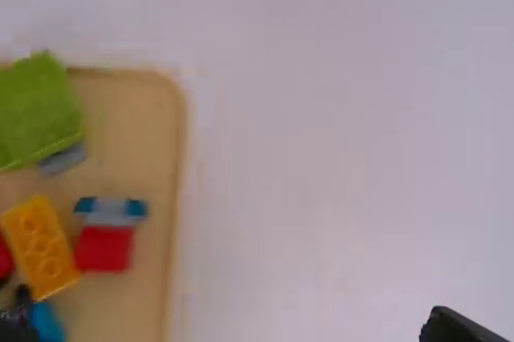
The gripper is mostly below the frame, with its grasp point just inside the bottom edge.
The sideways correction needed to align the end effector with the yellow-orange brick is 12.2 centimetres left.
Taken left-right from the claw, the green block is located 13.8 centimetres left.
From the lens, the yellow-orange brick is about 27.2 centimetres away.
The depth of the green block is 28.6 centimetres.
